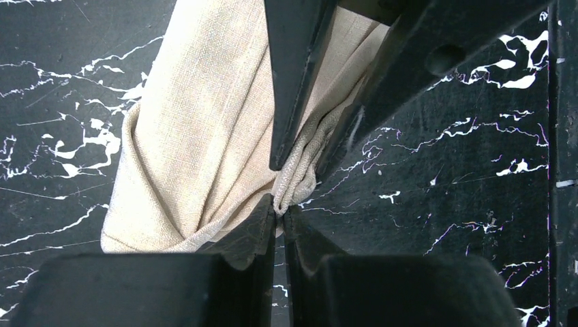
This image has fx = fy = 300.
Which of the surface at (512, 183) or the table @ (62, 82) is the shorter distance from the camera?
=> the table @ (62, 82)
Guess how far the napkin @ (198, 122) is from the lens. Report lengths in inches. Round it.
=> 7in
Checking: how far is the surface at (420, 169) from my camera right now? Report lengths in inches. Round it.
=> 8in
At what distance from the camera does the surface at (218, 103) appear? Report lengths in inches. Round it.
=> 7in
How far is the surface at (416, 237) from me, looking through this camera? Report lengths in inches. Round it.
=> 9in
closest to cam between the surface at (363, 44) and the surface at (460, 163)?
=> the surface at (363, 44)
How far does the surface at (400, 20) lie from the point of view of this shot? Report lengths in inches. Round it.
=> 3in
